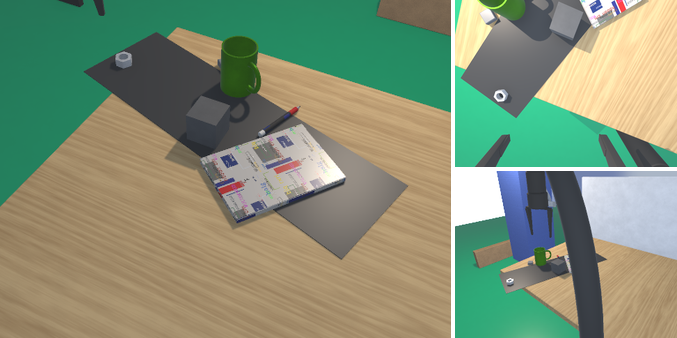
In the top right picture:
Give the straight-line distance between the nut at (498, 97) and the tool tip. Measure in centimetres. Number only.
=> 33.4
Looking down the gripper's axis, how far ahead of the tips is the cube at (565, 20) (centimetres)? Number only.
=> 21.8
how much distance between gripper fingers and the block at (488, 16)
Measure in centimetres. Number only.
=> 36.6
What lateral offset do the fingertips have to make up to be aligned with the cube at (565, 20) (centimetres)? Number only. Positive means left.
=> -1.4
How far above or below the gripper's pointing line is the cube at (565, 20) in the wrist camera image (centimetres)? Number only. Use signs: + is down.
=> -13.7
